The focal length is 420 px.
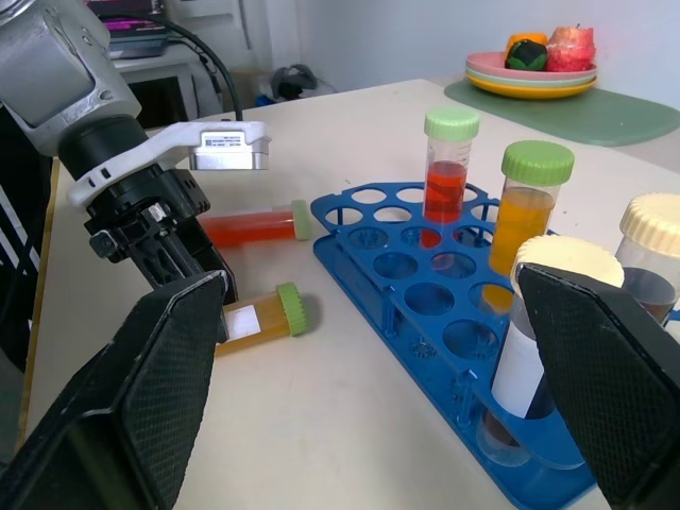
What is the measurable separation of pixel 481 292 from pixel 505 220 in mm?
44

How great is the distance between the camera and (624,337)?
6.6 cm

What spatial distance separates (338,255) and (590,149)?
0.374 m

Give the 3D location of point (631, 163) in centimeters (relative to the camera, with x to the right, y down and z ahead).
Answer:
(32.8, -10.0, 45.9)

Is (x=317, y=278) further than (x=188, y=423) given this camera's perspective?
Yes

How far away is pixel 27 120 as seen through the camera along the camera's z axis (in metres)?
0.220

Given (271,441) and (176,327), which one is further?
(271,441)

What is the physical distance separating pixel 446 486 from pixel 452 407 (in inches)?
1.60

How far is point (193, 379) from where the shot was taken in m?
0.079

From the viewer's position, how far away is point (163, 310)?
0.237 feet

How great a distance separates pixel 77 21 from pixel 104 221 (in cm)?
10.9

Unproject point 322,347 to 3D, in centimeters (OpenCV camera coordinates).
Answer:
(-0.8, 6.0, 26.8)

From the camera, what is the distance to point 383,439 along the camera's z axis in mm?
216

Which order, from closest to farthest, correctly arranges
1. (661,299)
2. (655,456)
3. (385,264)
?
(655,456) < (661,299) < (385,264)

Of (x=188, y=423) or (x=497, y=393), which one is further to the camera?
(x=497, y=393)

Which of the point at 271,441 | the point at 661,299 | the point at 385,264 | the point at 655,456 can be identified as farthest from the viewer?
the point at 385,264

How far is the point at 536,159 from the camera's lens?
0.698ft

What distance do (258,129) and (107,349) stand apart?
17.8 centimetres

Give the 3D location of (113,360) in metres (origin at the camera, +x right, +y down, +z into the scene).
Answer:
(-0.033, 0.016, 0.062)

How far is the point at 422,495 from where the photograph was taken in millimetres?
193

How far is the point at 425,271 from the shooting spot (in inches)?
10.14

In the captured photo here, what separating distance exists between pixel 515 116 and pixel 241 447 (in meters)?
0.573

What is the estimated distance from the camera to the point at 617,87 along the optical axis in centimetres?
65.2
